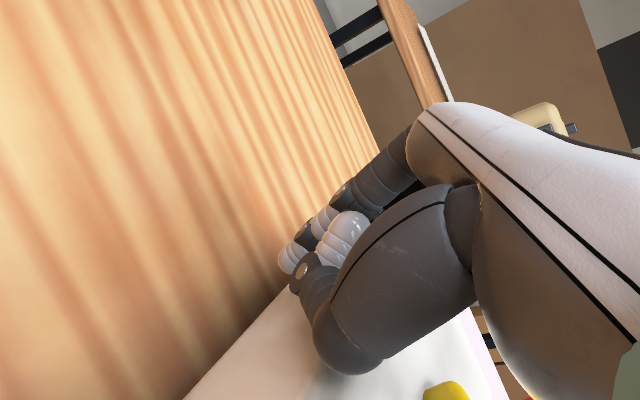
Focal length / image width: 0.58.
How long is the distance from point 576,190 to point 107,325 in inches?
6.25

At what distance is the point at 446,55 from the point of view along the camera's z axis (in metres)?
2.54

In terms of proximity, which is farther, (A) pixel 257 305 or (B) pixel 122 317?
(A) pixel 257 305

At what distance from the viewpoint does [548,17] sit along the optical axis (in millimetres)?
2273

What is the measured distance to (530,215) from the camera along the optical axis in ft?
0.21

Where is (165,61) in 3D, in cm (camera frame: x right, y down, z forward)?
(-9.2, -8.2, 22.4)

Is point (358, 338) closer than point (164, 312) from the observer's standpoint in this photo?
Yes

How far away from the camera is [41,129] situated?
15.1 centimetres

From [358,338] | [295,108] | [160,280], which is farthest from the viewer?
[295,108]

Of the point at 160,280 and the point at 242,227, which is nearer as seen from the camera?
the point at 160,280

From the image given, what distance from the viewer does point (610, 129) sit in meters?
2.32

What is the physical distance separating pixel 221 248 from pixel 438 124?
143 millimetres

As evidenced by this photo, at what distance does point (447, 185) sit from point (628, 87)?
3.59 m

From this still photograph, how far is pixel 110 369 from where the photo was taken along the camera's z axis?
0.14m

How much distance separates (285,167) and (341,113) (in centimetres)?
17.8

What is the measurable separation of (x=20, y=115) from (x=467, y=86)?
2739mm

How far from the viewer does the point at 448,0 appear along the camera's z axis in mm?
3042

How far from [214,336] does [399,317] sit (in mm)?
129

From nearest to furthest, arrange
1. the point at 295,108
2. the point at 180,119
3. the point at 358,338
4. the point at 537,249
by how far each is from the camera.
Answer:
1. the point at 537,249
2. the point at 358,338
3. the point at 180,119
4. the point at 295,108

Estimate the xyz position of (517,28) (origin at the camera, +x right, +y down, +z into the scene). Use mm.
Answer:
(1223, -1062, 2346)

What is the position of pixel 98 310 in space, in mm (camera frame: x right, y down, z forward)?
(-85, 43, 146)

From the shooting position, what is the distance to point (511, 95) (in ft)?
8.08

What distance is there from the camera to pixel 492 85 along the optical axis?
2.49m
